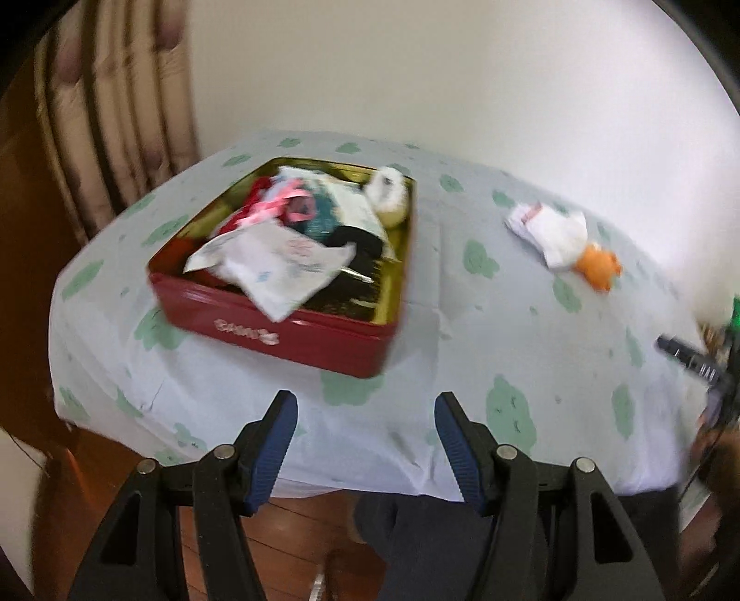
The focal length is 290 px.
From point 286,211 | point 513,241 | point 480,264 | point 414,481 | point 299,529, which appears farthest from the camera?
point 299,529

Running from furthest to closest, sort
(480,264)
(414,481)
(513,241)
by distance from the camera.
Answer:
(513,241) → (480,264) → (414,481)

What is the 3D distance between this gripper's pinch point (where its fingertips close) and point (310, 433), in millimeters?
51

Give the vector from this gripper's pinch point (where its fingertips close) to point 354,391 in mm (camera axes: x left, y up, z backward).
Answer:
(7, -12, -42)

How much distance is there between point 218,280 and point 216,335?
1.47 inches

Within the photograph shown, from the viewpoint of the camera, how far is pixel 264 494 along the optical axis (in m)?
0.067

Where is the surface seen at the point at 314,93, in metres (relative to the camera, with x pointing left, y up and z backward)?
(0.115, 0.496, -0.476)

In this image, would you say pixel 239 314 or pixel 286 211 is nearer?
pixel 239 314

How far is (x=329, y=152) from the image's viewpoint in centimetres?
46.0

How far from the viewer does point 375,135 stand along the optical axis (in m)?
0.534

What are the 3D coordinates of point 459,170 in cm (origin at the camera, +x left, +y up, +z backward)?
(-17.9, 28.4, -47.5)

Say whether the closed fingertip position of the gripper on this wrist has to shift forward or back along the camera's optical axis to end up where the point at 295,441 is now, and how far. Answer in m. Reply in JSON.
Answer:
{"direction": "forward", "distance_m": 0.021}

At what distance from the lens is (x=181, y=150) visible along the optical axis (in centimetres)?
56.6

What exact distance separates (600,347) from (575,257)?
12.4 cm

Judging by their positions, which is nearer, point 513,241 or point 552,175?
point 513,241

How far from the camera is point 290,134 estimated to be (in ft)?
1.732

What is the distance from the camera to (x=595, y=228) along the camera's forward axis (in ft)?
1.484

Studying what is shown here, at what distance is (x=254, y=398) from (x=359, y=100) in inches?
23.89

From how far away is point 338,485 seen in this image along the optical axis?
0.491 ft

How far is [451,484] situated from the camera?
5.61 inches

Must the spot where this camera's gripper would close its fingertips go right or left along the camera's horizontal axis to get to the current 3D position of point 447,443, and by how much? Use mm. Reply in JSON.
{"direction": "right", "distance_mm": 30}

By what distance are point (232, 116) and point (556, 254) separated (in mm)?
775

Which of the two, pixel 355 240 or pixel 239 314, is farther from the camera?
pixel 355 240

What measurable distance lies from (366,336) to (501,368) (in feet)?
0.385

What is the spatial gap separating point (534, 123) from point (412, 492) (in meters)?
0.658

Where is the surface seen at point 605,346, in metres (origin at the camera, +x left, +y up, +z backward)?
(-0.269, -0.033, -0.233)

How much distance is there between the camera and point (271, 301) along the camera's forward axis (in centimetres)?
14.3
